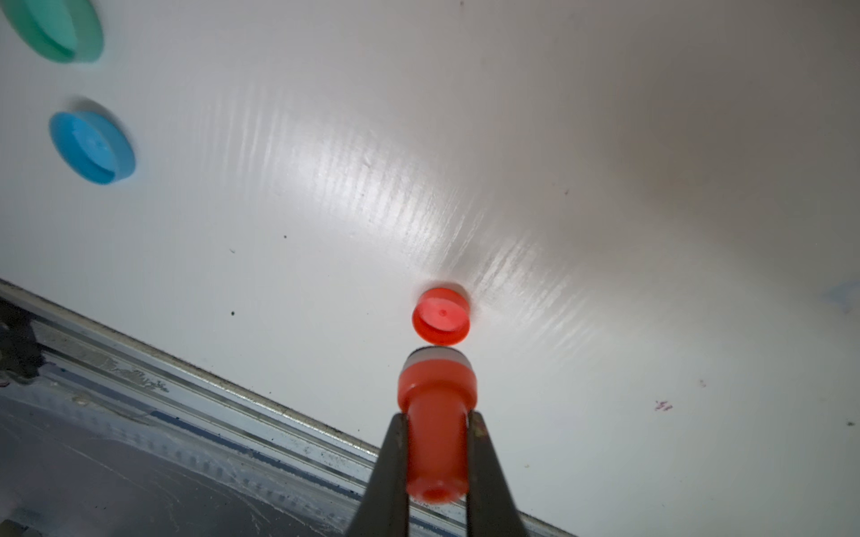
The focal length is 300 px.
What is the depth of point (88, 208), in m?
0.138
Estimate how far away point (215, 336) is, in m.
0.169
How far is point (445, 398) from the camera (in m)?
0.108
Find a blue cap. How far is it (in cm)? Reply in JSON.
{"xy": [91, 144], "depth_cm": 12.2}
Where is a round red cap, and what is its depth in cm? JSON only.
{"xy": [440, 316], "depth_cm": 13.7}
